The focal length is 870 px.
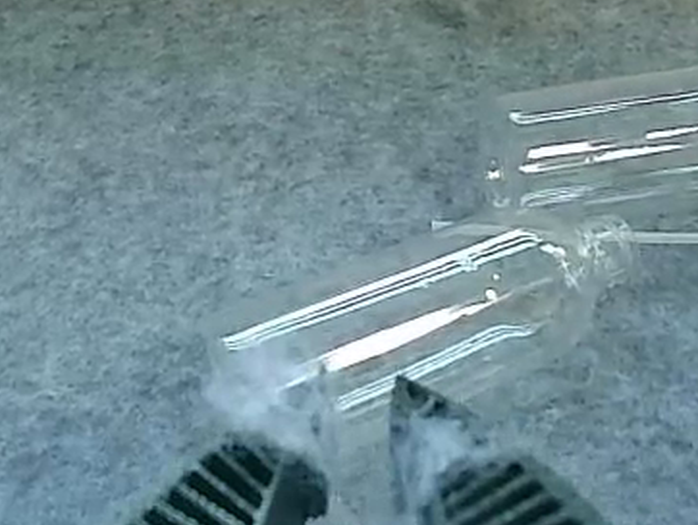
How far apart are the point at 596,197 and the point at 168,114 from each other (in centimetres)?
15.1

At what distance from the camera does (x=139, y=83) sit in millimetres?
324

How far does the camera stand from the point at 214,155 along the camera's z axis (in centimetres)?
29.5

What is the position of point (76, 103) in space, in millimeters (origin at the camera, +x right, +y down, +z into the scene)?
(-99, -58, 318)

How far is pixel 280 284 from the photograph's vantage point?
25.5 centimetres

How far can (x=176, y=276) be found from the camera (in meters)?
0.260

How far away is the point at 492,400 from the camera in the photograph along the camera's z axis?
0.226 m

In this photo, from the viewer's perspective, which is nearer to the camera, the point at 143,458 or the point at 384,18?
the point at 143,458

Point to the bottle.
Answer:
(409, 317)

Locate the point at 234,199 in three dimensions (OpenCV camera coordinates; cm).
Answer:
(-3.7, -2.0, 28.0)

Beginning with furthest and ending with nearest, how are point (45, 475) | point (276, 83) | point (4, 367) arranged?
point (276, 83), point (4, 367), point (45, 475)

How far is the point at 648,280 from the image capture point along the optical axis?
25.0 cm

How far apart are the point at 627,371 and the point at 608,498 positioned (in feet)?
0.125

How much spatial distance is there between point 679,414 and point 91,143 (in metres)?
0.207

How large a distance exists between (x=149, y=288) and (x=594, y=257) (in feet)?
0.423

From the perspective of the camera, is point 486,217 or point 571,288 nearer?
point 571,288

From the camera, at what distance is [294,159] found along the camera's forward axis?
29.1 centimetres

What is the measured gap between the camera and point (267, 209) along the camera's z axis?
27.7 cm
